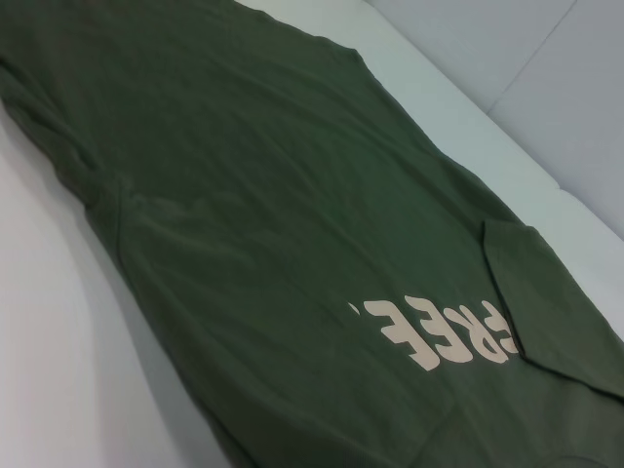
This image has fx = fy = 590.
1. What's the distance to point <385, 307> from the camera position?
About 0.378 m.
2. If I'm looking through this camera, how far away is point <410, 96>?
Looks like 0.854 m.
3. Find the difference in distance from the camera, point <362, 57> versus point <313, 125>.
Roughly 0.312 m farther from the camera.
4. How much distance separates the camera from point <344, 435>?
Its depth is about 0.271 m.
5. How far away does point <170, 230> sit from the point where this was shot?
Somewhere near 0.317 m.
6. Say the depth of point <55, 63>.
About 0.390 m from the camera.
